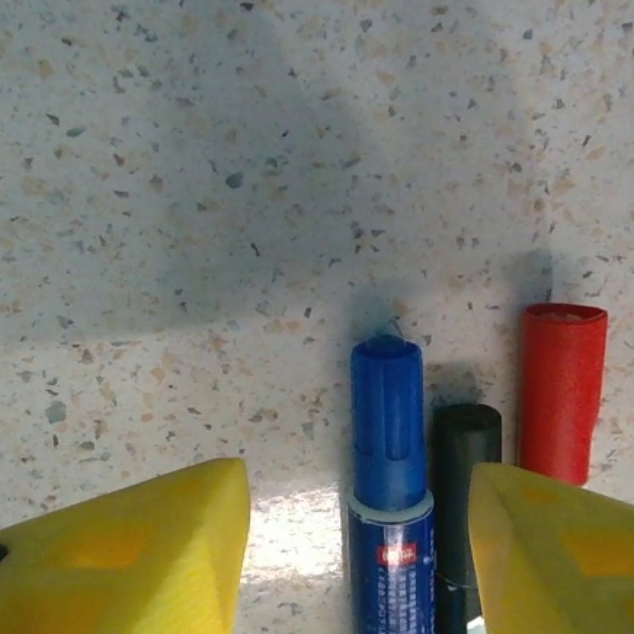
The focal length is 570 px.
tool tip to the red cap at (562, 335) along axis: 3.2 centimetres
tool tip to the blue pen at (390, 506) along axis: 1.6 centimetres
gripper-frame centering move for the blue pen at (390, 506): 0.7 centimetres to the right, 2.1 centimetres down
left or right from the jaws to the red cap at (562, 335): right
